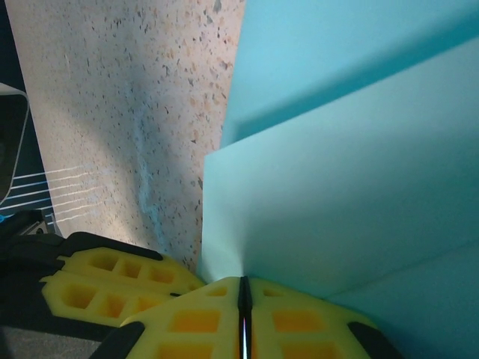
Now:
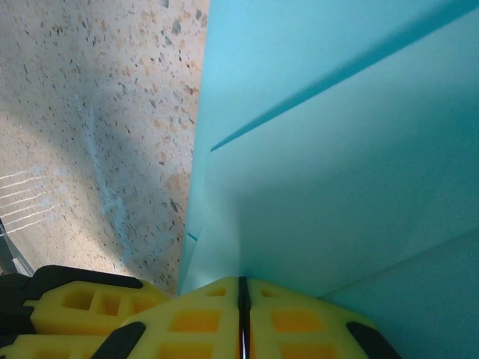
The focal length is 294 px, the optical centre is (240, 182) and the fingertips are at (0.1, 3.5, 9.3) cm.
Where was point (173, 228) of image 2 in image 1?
[198, 208]
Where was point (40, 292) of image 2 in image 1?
[71, 251]
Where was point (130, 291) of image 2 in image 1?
[151, 261]
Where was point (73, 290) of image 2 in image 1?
[100, 254]
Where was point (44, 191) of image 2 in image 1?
[90, 177]
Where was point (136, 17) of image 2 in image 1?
[183, 1]
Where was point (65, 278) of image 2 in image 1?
[94, 244]
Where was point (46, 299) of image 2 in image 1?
[76, 257]
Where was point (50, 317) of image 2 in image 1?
[78, 271]
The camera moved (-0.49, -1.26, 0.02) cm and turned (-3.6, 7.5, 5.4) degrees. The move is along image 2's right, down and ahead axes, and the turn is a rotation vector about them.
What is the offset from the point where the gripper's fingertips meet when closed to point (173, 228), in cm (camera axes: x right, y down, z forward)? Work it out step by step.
Match in image 1: (198, 208)
Lens distortion: small
With the camera's turn undone = (198, 208) rotated by (3.6, -7.5, -5.4) degrees = (160, 196)
Disparity in y = 196 - 228 = -32 px
Pixels from centre = 196 - 182 = 14 px
Depth = (focal length * move down - pixels from centre * move ahead) / disparity = (294 * (-1.26) - 14 * 0.02) / (-32) = (-370.44 - 0.28) / (-32) = -370.72 / (-32) = 11.6 cm
Right of the camera = (x - centre x) * depth / focal length = (173 - 240) * 11.6 / 294 = -2.6 cm
Down from the camera = (y - centre y) * depth / focal length = (228 - 182) * 11.6 / 294 = 1.8 cm
From the fingertips = (right, down, depth) - fingertips = (-2.6, 1.8, 11.6) - (0.1, 3.5, 9.3) = (-2.7, -1.7, 2.3) cm
Would closing now pinch that exact spot? no
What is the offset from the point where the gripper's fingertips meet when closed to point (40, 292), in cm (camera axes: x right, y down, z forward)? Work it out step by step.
Match in image 1: (71, 251)
Lens distortion: small
With the camera's turn undone = (71, 251) rotated by (3.6, -7.5, -5.4) degrees = (26, 255)
Disparity in y = 255 - 292 = -37 px
Pixels from centre = 255 - 182 = 73 px
Depth = (focal length * move down - pixels from centre * move ahead) / disparity = (294 * (-1.26) - 73 * 0.02) / (-37) = (-370.44 - 1.46) / (-37) = -371.9 / (-37) = 10.1 cm
Right of the camera = (x - centre x) * depth / focal length = (40 - 240) * 10.1 / 294 = -6.9 cm
Down from the camera = (y - centre y) * depth / focal length = (292 - 182) * 10.1 / 294 = 3.8 cm
From the fingertips = (right, down, depth) - fingertips = (-6.9, 3.8, 10.1) - (0.1, 3.5, 9.3) = (-7.0, 0.3, 0.8) cm
Would closing now pinch that exact spot? no
